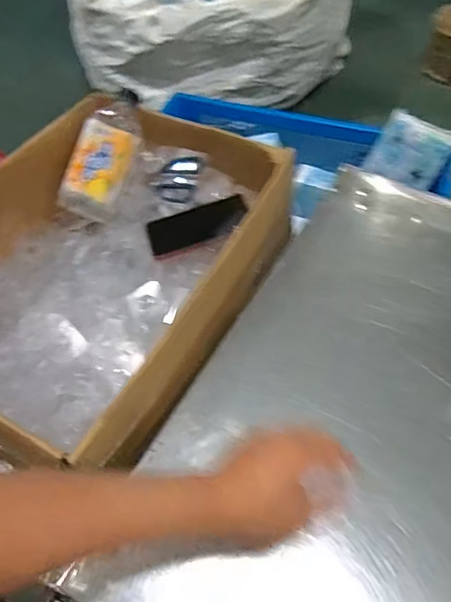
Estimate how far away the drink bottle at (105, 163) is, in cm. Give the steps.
Opposite edges: (130, 89), (80, 216)
Actual size ≈ 22.5 cm
Size in pixels = sqrt((130 - 80)^2 + (216 - 89)^2) = 136 px
Focal length ≈ 500 px
Distance from the camera = focal length * actual size / size in pixels = 500 * 22.5 / 136 = 82.7 cm
